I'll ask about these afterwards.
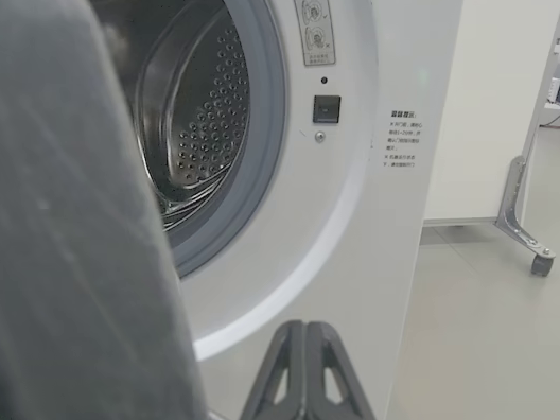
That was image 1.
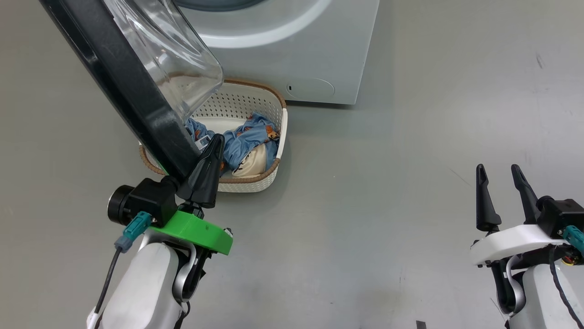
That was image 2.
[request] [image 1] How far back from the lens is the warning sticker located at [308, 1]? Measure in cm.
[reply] The camera is 40.7 cm from the warning sticker located at [308, 1].
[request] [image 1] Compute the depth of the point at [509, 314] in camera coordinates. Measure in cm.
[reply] Maybe 103.8 cm.
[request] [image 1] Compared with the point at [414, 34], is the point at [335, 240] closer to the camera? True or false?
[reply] false
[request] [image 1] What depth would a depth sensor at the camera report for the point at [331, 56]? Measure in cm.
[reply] Approximately 43.0 cm.
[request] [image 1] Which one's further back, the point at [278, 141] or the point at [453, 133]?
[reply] Farther: the point at [453, 133]
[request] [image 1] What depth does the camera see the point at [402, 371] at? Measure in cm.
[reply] It's about 85.7 cm away.
